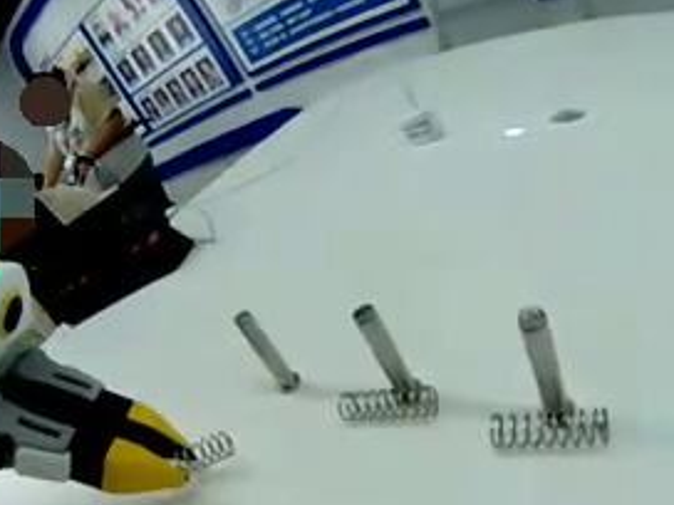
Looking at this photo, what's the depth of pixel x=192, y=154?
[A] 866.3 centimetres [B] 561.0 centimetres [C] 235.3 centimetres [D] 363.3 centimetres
D

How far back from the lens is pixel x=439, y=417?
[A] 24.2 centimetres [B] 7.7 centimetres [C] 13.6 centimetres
A

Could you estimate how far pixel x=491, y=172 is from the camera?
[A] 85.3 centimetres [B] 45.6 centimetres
B

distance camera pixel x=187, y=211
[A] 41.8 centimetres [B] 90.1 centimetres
B

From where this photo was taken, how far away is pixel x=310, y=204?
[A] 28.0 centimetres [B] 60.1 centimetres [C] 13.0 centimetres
B

